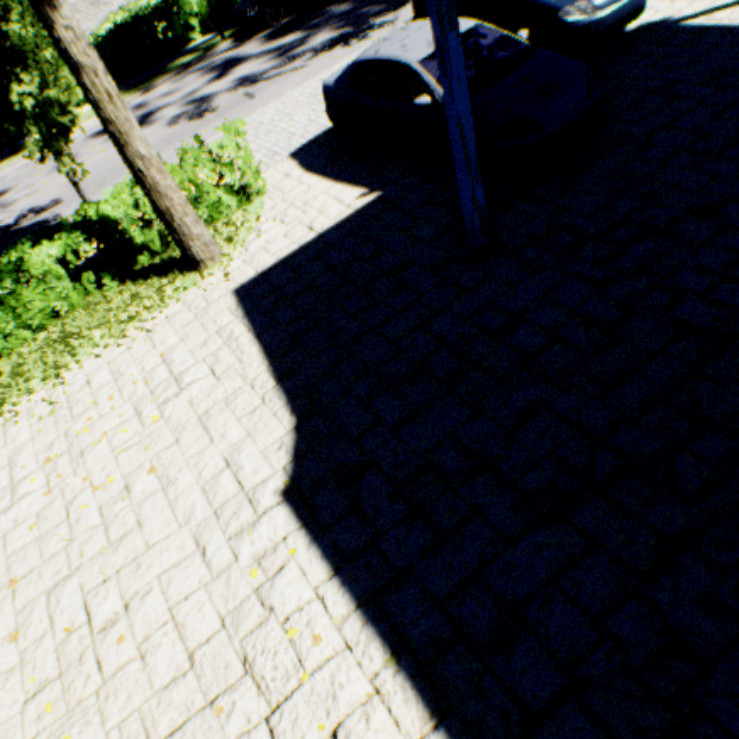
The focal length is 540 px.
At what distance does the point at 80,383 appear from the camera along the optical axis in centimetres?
774

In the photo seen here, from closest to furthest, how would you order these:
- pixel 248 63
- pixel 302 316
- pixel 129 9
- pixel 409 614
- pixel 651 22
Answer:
pixel 409 614
pixel 302 316
pixel 651 22
pixel 248 63
pixel 129 9

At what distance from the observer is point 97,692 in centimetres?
442

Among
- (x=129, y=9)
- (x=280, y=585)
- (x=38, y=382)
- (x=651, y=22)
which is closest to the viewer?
(x=280, y=585)

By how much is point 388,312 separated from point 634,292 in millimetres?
2652

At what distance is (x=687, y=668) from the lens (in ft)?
12.0

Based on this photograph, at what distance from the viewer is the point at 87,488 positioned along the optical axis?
6.16 metres

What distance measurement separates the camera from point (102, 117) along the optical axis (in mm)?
7414

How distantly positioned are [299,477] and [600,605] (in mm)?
2820

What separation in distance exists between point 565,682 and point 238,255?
754 centimetres

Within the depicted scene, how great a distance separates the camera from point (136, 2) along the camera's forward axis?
2351cm

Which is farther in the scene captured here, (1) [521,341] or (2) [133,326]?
(2) [133,326]

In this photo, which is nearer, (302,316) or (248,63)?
(302,316)

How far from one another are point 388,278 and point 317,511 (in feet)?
11.5

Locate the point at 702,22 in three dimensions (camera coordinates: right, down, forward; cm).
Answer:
(546, -576, 988)

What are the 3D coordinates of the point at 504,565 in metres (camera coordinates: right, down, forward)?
(1.03, 1.54, 4.37)

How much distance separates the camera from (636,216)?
6.88 metres

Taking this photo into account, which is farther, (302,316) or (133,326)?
(133,326)

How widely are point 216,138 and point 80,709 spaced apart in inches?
504

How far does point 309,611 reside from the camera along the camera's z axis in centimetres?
448

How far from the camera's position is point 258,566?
16.0 feet

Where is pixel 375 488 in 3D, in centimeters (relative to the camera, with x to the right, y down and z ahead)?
(3, 113, 515)

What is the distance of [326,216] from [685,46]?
6.33 m
